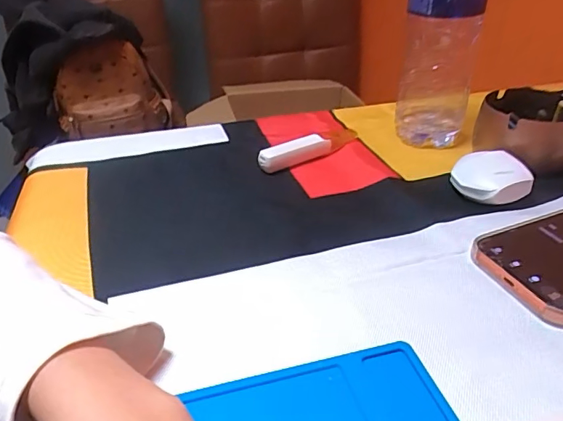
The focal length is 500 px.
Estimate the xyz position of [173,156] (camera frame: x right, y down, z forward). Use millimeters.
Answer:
(-107, -54, 490)

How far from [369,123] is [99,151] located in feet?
0.935

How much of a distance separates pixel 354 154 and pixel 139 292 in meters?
0.235

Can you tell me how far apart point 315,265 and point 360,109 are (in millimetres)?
278

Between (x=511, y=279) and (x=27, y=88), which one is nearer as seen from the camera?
(x=511, y=279)

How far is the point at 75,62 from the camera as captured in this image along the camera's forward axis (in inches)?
39.17

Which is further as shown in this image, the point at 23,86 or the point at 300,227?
the point at 23,86

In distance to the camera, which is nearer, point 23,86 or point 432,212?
point 432,212

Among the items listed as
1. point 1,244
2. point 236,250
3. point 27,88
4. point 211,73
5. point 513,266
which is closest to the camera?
point 1,244

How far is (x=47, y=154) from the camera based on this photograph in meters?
0.503

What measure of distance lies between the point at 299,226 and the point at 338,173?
0.289 feet

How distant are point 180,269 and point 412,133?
27.3 cm

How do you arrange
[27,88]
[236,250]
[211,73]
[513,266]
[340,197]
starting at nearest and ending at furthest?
[513,266] → [236,250] → [340,197] → [27,88] → [211,73]

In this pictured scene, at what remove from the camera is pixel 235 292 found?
1.044 ft

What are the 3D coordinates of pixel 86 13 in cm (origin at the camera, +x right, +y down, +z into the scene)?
(-42.4, -43.0, 107.6)

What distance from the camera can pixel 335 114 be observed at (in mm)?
549

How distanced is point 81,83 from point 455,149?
83.0cm

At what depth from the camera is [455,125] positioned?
1.580 feet

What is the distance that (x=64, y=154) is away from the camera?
1.656 feet

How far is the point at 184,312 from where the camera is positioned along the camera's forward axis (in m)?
0.312

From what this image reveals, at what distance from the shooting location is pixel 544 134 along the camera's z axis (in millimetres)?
423

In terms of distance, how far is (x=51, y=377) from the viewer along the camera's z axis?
0.197 meters

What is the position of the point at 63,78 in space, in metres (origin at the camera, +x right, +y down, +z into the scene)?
(-0.448, -0.272, 1.014)
